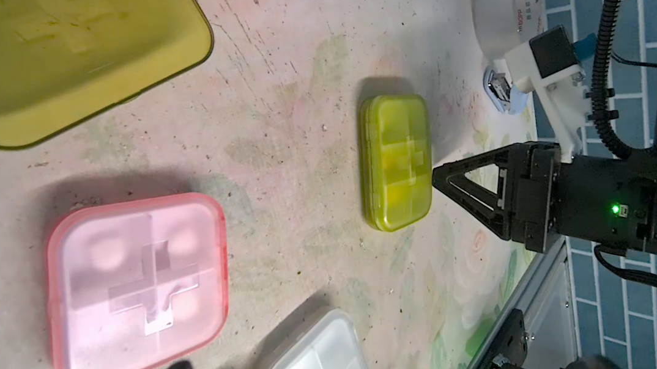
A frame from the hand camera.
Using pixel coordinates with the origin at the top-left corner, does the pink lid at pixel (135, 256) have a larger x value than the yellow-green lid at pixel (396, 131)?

No

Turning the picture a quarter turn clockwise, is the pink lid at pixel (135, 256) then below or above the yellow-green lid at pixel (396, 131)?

Above

